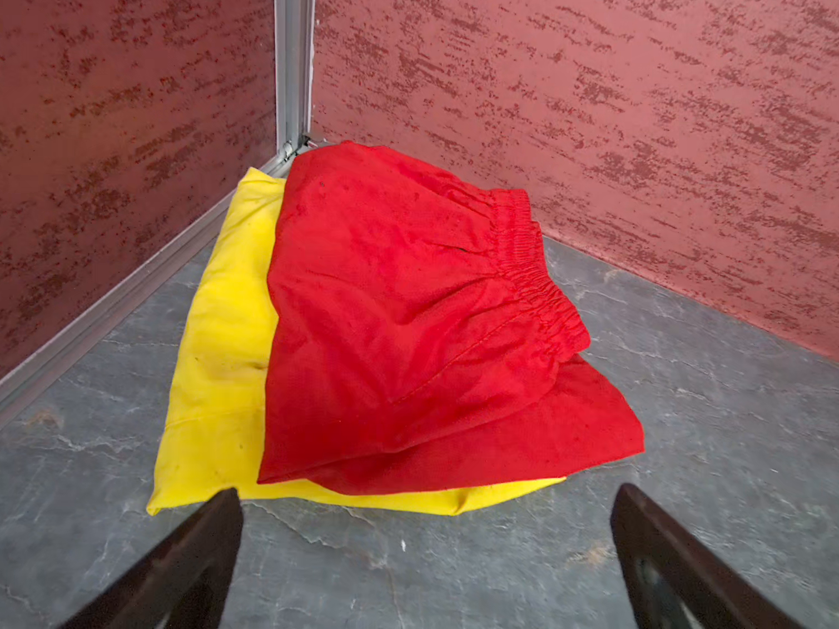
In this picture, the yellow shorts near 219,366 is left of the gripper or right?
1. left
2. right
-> 1.
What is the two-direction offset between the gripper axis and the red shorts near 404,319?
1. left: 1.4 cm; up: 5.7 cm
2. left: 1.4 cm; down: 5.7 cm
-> 2.
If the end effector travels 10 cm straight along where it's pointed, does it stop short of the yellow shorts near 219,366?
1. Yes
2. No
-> 1.
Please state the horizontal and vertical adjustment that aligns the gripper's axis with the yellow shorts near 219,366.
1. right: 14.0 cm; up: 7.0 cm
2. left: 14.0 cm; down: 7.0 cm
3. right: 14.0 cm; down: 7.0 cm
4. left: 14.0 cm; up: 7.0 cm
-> 2.
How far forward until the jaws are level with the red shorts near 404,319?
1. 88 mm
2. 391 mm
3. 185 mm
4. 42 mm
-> 3.
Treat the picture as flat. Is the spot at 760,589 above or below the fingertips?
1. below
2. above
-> 1.
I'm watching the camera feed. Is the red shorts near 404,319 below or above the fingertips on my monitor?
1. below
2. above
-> 2.
